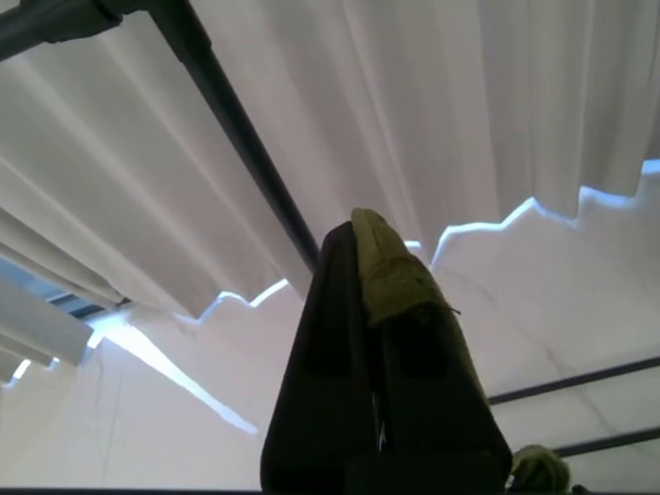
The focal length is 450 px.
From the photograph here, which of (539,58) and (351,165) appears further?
(351,165)

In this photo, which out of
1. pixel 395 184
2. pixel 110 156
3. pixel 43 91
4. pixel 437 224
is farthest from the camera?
pixel 437 224

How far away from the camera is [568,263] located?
124.5cm

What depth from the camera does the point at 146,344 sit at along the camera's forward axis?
1542 millimetres

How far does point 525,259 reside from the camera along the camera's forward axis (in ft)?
4.233

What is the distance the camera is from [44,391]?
156.8 cm

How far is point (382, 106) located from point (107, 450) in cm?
128.7

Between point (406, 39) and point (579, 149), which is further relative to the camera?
point (579, 149)

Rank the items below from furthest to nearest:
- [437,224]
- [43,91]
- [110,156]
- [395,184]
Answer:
1. [437,224]
2. [395,184]
3. [110,156]
4. [43,91]

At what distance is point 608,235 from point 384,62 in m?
0.819

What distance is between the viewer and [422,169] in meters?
1.175

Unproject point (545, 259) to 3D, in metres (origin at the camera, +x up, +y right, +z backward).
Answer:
(-0.033, 0.611, -1.272)

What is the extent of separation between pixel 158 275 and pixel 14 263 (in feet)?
1.415

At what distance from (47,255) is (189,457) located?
743mm

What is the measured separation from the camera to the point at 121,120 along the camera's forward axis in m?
0.960

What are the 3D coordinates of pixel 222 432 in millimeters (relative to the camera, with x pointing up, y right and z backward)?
(-534, -310, -1274)

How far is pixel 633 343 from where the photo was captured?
3.539 feet

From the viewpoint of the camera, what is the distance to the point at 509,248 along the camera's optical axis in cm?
132.7

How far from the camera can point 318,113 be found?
3.313 ft

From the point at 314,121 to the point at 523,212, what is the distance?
0.741 metres

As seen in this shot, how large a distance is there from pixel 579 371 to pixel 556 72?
0.702 metres

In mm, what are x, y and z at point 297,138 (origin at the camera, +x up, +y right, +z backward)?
(258, -75, -1055)

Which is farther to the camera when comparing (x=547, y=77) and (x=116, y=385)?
(x=116, y=385)
